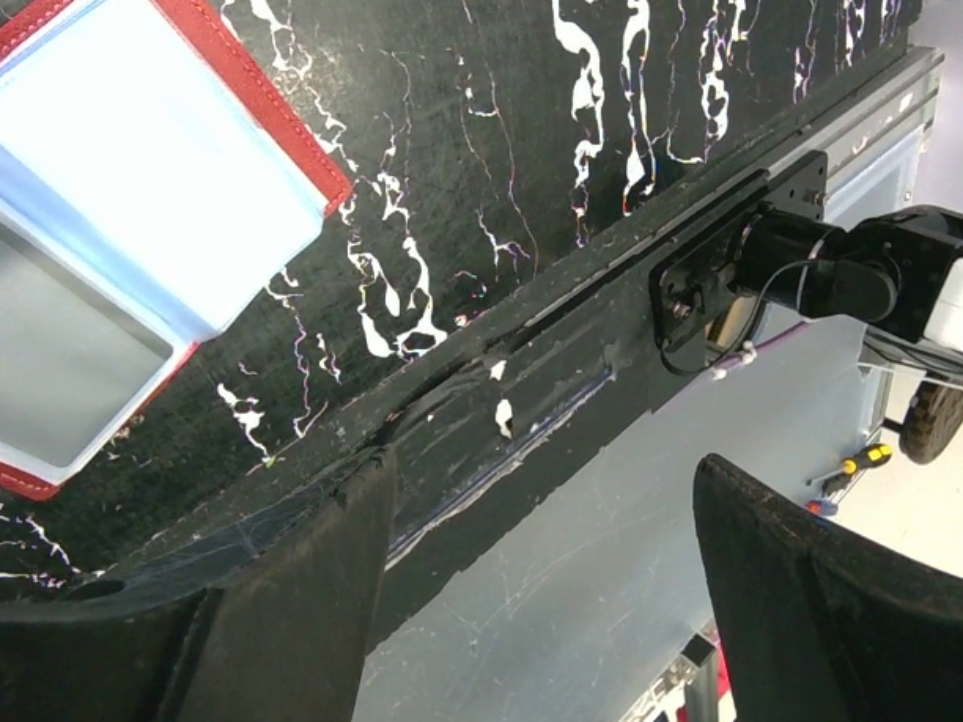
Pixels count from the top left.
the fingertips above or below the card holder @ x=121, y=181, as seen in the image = below
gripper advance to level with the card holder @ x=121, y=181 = 10 cm
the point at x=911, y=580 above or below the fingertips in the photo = below
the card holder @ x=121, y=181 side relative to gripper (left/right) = left
